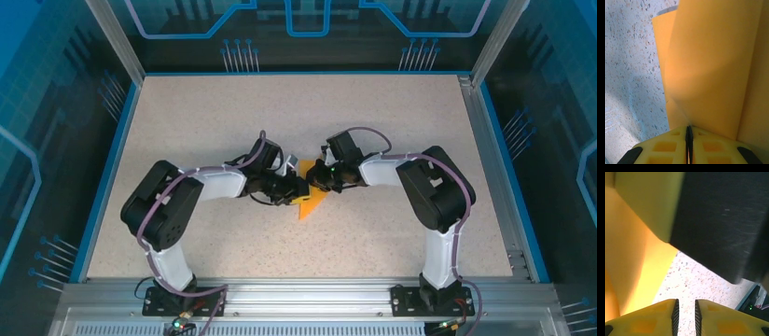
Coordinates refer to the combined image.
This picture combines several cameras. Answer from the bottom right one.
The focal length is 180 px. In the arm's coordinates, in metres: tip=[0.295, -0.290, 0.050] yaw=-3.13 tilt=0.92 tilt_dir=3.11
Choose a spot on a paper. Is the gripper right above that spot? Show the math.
Paper: at (626, 257)
Spot straight below the gripper: (640, 278)
Error right in the picture ≈ -0.007 m
Error up in the picture ≈ 0.020 m
Picture right, in the arm's axes = (cos(yaw), sin(yaw)) = (cos(-3.13), sin(-3.13)) = (-1.000, -0.012)
Picture up, in the arm's axes = (-sin(yaw), cos(yaw)) = (0.012, -1.000)
Move = error right × picture right + error up × picture up = -0.007 × (-1.000, -0.012) + 0.020 × (0.012, -1.000) = (0.007, -0.020) m
New position = tip + move = (0.295, -0.290) + (0.007, -0.020) = (0.302, -0.310) m
Distance to move = √(0.007² + (-0.020)²) = 0.021 m
Lined up (within 0.02 m)? 0.021 ≥ 0.02, so no
